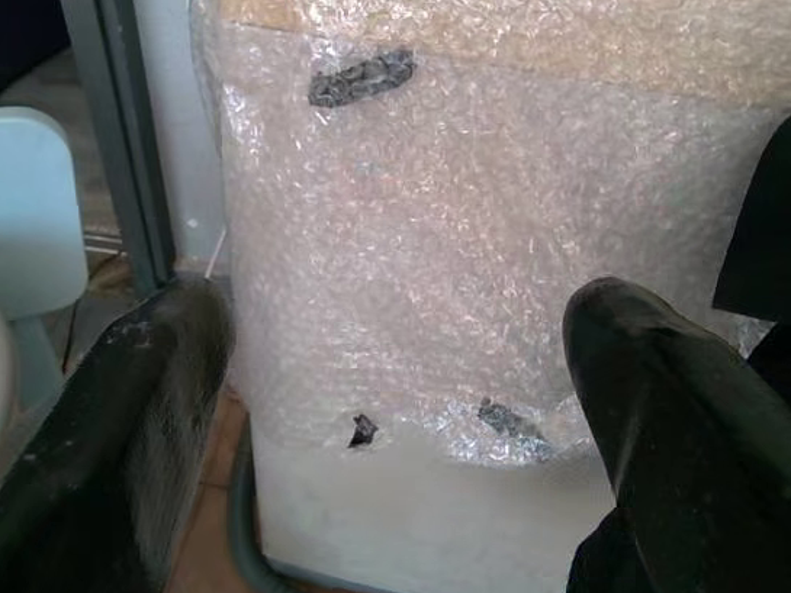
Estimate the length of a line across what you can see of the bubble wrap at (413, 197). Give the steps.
True span ≈ 26.7 cm
Edges: (227, 197), (742, 197)
Apparent span = 742 − 227 = 515 px
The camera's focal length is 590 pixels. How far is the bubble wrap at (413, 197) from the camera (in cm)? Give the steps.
Depth = focal length × true span / apparent span = 590 × 26.7 / 515 = 30.6 cm
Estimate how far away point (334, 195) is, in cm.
30.8
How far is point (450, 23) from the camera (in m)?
0.257
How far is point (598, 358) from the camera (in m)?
0.090
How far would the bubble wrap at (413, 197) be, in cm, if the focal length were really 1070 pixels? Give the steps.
Depth = focal length × true span / apparent span = 1070 × 26.7 / 515 = 55.5 cm
